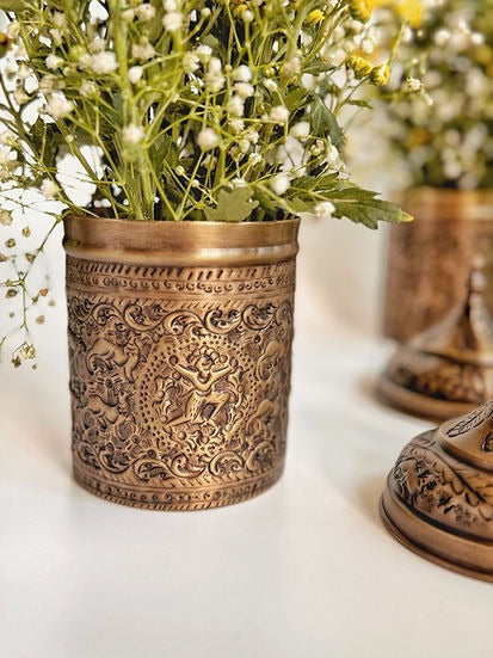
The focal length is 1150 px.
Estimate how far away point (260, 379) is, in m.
0.442
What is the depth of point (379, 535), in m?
0.437
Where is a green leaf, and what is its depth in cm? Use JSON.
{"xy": [365, 207], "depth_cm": 41.0}
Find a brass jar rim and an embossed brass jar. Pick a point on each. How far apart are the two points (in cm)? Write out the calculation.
Brass jar rim: pixel (180, 241), depth ≈ 41.5 cm
Embossed brass jar: pixel (179, 357), depth ≈ 42.6 cm
Difference in the image plane ≈ 4.2 cm
Depth difference = 42.6 - 41.5 = 1.1 cm
Total distance = sqrt(difference in the image plane^2 + depth difference^2) = sqrt(4.2^2 + 1.1^2) = 4.3 cm
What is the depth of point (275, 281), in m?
0.438
